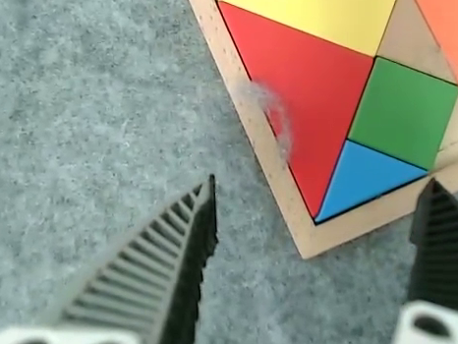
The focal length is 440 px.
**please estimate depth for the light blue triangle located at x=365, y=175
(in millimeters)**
174 mm, roughly.

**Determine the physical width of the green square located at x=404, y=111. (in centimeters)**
I'd say 3 cm.

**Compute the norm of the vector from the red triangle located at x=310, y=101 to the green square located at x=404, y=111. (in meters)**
~0.04 m

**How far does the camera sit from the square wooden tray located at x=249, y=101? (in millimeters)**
Somewhere near 178 mm.

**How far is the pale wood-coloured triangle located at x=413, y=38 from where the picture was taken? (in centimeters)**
I'd estimate 18 cm.

